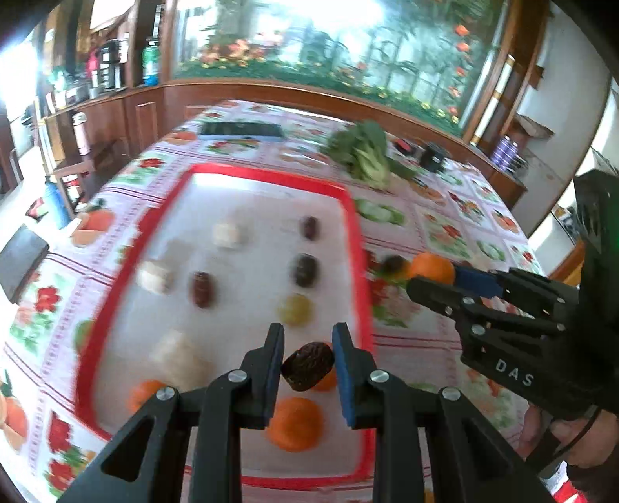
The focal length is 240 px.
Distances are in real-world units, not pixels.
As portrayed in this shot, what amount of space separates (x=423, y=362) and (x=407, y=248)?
0.142m

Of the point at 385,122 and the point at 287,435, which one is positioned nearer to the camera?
the point at 287,435

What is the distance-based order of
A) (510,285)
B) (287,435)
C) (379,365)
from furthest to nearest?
1. (379,365)
2. (510,285)
3. (287,435)

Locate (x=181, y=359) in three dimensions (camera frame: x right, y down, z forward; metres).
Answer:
(-0.075, 0.063, 0.117)

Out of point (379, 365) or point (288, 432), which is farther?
point (379, 365)

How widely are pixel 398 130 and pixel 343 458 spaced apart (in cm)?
137.5

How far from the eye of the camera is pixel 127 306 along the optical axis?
153mm

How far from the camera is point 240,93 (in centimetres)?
99.4

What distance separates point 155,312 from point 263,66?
4.195ft

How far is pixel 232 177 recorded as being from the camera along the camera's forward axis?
27.7cm

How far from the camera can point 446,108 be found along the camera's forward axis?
1074mm

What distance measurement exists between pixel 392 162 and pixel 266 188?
0.276 meters

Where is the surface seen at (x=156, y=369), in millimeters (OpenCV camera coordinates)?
(-109, 82, 131)

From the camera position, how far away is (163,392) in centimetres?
6.0

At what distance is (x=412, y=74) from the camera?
0.986 meters

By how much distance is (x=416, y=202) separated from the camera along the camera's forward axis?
14.46 inches

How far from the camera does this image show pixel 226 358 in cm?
15.2
